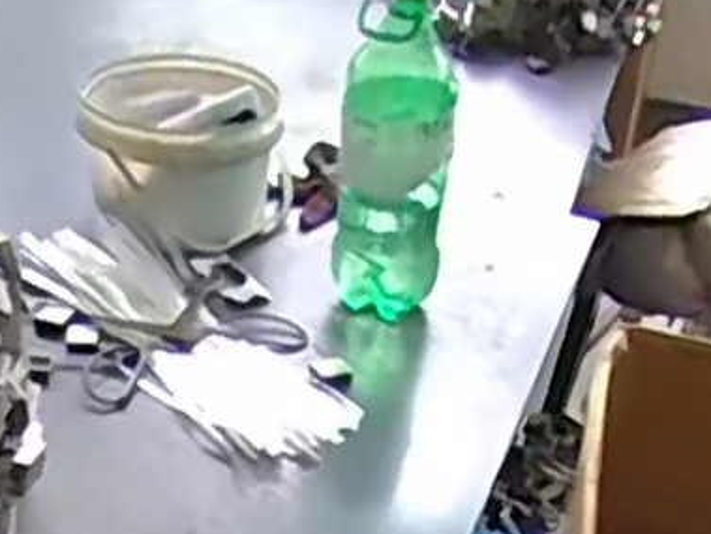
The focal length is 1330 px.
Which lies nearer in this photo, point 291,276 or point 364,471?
point 364,471

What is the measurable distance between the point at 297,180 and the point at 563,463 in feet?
1.70

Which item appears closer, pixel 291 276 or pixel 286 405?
pixel 286 405

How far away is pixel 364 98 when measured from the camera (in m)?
1.21

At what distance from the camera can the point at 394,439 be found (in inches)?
44.95

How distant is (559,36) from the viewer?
2216 millimetres

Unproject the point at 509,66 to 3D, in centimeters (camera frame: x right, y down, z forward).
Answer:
(24.2, -31.5, 211.6)

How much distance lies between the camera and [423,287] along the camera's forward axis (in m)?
1.27

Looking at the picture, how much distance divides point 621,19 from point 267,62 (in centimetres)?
63.7

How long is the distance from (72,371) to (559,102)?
1245mm

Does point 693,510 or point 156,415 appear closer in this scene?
point 156,415

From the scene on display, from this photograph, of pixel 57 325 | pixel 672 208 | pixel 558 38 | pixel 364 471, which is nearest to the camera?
pixel 364 471

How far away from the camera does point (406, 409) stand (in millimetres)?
1193

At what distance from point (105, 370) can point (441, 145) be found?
36.2 centimetres

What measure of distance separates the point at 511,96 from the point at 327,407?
1.09m

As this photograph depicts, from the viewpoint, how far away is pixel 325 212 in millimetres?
1466

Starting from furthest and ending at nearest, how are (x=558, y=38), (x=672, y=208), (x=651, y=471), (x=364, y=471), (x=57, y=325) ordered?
(x=558, y=38) → (x=672, y=208) → (x=651, y=471) → (x=57, y=325) → (x=364, y=471)

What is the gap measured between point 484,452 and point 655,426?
268 millimetres

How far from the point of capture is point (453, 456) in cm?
114.2

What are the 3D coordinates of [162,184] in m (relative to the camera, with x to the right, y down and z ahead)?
(-0.193, -0.082, 1.336)

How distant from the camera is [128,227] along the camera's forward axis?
4.431 feet

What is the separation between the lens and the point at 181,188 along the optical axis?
133.3cm

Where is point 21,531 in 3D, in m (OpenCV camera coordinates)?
(-0.235, 0.186, 0.926)
